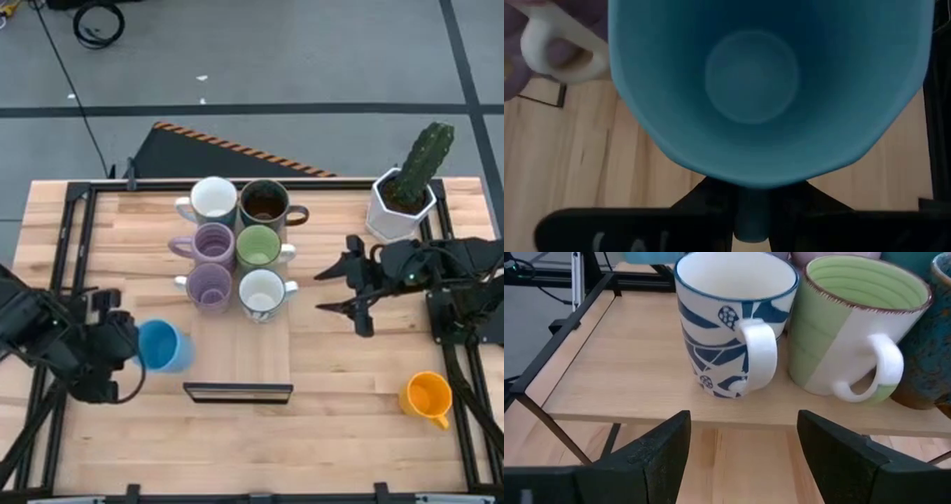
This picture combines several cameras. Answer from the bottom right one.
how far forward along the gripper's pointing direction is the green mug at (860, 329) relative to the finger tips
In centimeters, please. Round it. 5 centimeters
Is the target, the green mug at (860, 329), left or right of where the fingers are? right
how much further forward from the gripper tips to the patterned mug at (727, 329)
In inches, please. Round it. 2 inches
